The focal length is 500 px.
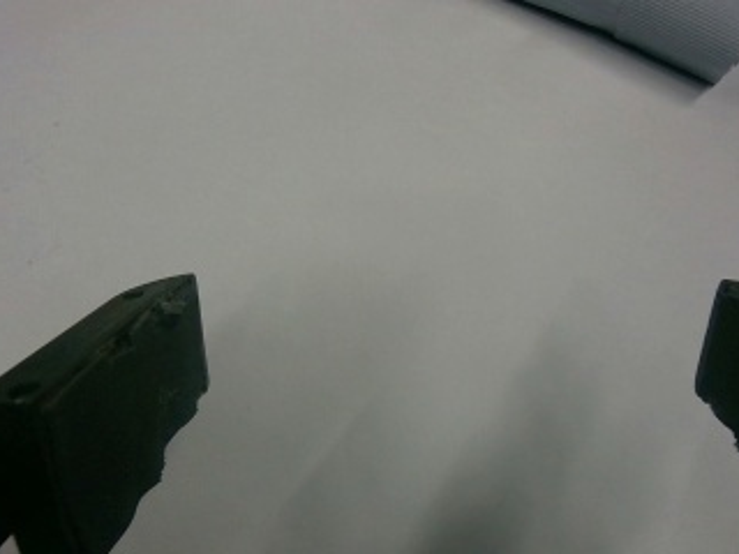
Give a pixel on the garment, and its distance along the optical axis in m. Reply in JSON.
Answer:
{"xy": [663, 28], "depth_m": 0.217}

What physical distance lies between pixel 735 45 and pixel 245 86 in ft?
0.70

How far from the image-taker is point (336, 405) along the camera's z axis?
14.1 centimetres

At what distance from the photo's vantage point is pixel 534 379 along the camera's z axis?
0.475 feet

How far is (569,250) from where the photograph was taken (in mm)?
171

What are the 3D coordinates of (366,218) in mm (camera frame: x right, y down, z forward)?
(-1, -21, 177)

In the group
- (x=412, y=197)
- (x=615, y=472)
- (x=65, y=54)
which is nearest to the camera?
(x=615, y=472)

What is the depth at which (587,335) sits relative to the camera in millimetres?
153

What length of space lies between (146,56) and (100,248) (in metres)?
0.10

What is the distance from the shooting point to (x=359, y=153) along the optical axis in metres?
0.19

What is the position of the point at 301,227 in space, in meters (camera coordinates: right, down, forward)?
(-0.023, -0.017, 0.174)

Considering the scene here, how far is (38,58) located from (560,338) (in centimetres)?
23.9

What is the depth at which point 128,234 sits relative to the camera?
17.2 centimetres

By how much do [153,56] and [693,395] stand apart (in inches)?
9.67

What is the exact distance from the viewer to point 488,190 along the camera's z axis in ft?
0.61

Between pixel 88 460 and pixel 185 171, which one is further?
pixel 185 171

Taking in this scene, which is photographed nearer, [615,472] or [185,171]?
[615,472]

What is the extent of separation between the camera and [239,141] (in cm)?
19.6
